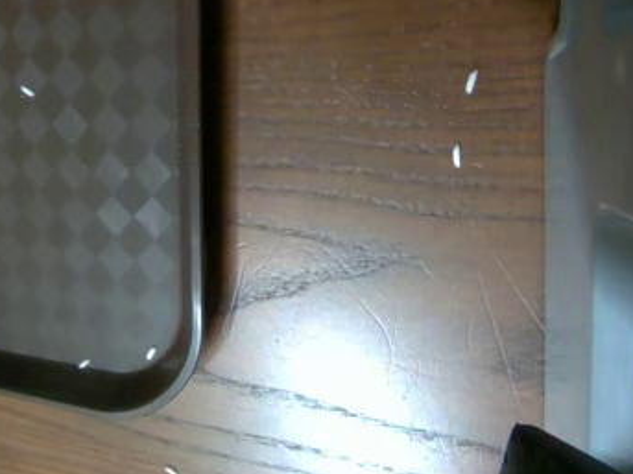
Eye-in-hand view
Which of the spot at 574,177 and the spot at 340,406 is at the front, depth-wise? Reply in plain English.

The spot at 574,177, by the look of it.

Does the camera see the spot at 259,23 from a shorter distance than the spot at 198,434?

yes

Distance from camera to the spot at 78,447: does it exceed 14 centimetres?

yes

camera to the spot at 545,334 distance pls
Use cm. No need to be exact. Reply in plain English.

I'd say 20 centimetres.

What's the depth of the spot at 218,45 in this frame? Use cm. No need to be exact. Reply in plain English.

The depth is 21 centimetres.

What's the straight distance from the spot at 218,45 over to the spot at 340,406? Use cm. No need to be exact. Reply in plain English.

I get 14 centimetres.

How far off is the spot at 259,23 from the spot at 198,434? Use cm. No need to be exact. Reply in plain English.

Around 16 centimetres, point to point.

